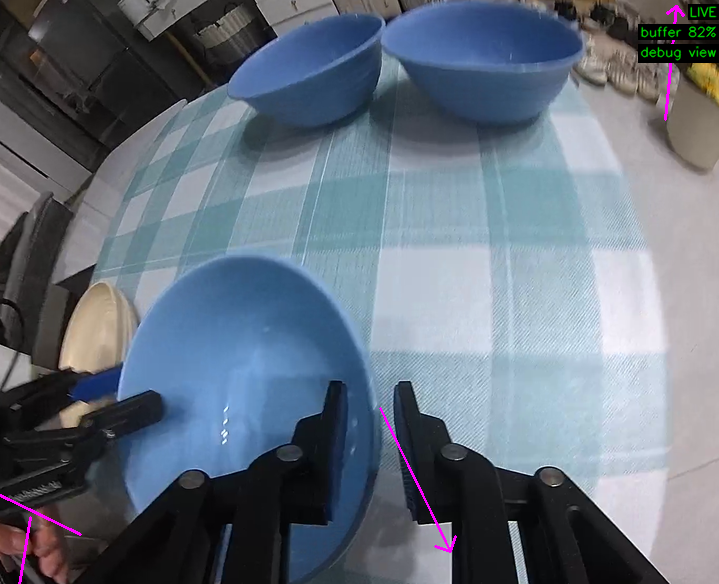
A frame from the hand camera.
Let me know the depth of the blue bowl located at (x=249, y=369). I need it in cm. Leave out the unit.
20.5

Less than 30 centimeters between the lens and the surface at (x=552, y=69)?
Yes

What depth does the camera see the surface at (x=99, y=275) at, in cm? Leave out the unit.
39.2

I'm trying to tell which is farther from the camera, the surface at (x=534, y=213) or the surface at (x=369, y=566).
surface at (x=534, y=213)

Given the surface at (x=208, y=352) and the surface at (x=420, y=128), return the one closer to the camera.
surface at (x=208, y=352)

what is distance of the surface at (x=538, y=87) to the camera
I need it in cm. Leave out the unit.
16.7

